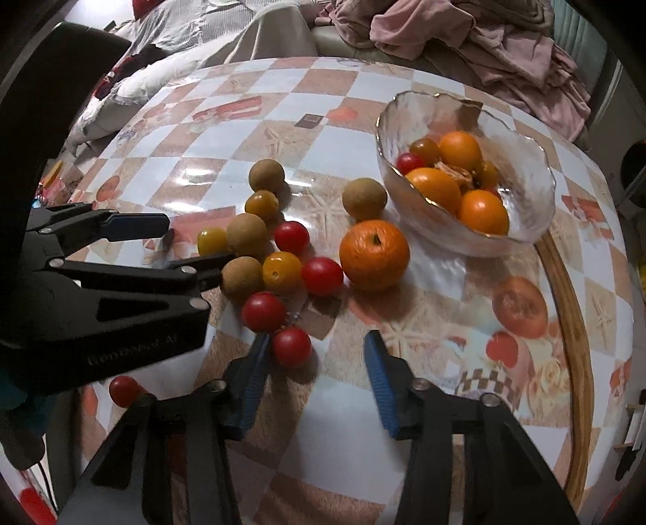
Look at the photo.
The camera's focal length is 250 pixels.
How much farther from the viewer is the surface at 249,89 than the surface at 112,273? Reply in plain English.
Something like 17.7 centimeters.

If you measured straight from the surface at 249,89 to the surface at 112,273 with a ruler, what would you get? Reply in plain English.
About 29.5 centimeters.

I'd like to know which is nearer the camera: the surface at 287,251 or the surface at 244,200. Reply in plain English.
Pretty sure it's the surface at 287,251.

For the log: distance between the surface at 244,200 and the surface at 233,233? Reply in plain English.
Close to 4.7 centimeters.

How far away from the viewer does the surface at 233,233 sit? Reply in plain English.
I'd say 13.3 centimeters.

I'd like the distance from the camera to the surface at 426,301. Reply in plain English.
I'd estimate 12.9 centimeters.

